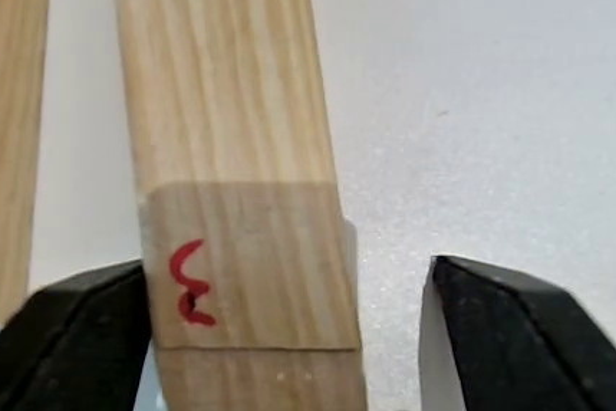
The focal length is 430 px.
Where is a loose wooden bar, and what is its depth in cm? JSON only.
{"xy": [237, 157], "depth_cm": 8.5}
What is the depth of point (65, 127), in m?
0.112
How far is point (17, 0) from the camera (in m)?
0.107
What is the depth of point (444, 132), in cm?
10.5
